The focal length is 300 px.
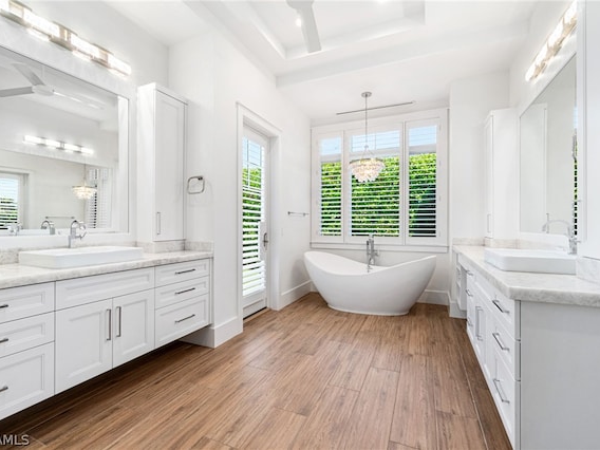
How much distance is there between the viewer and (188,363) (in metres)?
2.37

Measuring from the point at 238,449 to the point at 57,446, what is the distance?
0.90m

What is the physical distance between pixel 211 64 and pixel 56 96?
1.24 m

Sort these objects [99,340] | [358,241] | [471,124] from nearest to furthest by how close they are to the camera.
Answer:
[99,340], [471,124], [358,241]

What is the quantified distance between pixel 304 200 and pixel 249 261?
1.66 m

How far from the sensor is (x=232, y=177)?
2976 millimetres

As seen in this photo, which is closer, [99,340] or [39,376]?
[39,376]

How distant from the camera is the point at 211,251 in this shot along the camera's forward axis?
270 centimetres

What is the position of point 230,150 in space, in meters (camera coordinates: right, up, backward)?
(-0.69, 0.74, -2.96)

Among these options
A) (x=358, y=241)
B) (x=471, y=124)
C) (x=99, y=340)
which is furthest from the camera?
(x=358, y=241)

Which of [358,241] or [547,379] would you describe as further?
[358,241]

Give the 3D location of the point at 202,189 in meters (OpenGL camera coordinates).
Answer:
(-0.91, 0.33, -2.74)

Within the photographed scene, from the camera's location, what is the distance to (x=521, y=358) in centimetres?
134

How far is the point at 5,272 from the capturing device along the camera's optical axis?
5.10 ft

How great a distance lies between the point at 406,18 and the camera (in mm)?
2940

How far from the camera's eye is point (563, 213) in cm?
219

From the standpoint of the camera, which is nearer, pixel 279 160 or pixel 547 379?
pixel 547 379

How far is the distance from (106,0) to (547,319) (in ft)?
11.8

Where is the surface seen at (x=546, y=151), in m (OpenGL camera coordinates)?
(2.00, 0.59, -2.47)

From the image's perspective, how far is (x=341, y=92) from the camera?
12.9 ft

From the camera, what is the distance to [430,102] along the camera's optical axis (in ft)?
14.0

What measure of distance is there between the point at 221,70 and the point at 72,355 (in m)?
2.55

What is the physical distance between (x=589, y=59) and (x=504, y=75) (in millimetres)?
2345
